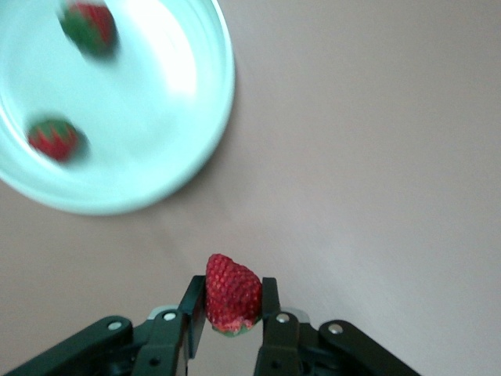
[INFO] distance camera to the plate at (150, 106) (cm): 23.2
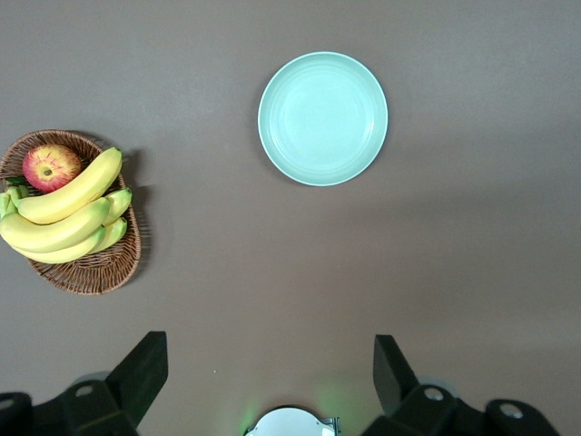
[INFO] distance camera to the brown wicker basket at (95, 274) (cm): 61.3
